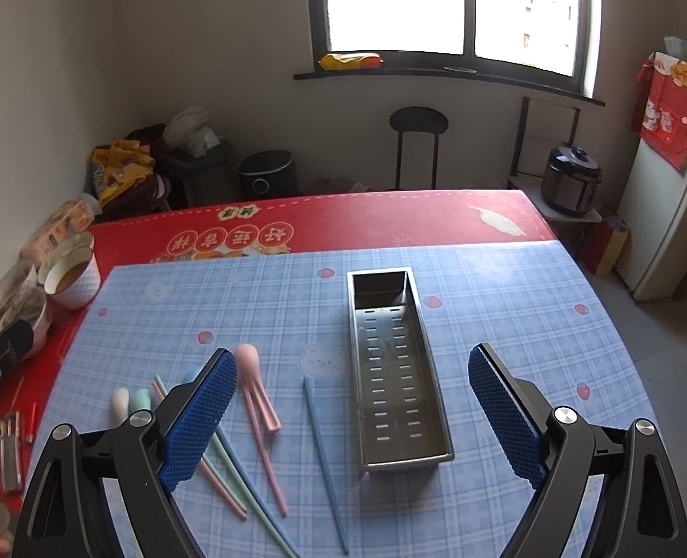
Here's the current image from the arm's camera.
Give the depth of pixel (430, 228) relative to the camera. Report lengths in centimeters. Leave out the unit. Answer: 60.5
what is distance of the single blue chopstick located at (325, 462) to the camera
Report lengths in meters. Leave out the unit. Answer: 0.308
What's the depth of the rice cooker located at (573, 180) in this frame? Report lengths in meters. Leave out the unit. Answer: 1.000
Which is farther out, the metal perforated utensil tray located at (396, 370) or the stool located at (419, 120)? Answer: stool
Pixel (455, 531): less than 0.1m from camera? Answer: No
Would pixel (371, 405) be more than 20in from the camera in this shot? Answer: No
